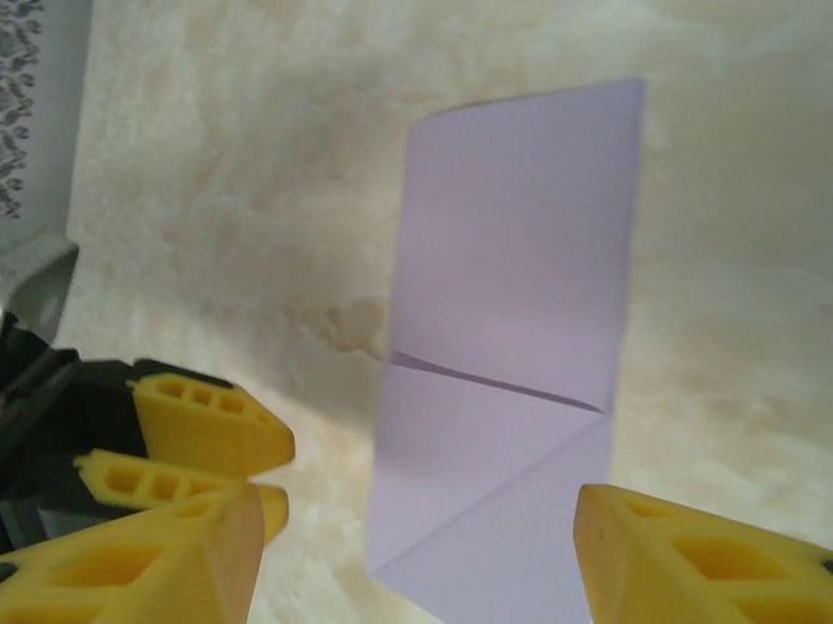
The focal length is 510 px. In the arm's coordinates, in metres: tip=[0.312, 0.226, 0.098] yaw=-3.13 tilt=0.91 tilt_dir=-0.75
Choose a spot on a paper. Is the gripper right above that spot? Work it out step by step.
Paper: at (510, 304)
Where the gripper would land: (611, 456)
Error right in the picture ~ -0.033 m
Error up in the picture ~ 0.050 m
Picture right, in the arm's axes = (cos(yaw), sin(yaw)) = (cos(-3.13), sin(-3.13)) = (-1.000, -0.012)
Picture up, in the arm's axes = (-sin(yaw), cos(yaw)) = (0.012, -1.000)
Move = error right * picture right + error up * picture up = -0.033 * (-1.000, -0.012) + 0.050 * (0.012, -1.000) = (0.034, -0.050) m
New position = tip + move = (0.312, 0.226) + (0.034, -0.050) = (0.346, 0.176) m
Length of the move = sqrt(0.034**2 + (-0.050)**2) = 0.060 m
Lined up (within 0.02 m)? 0.060 >= 0.02, so no
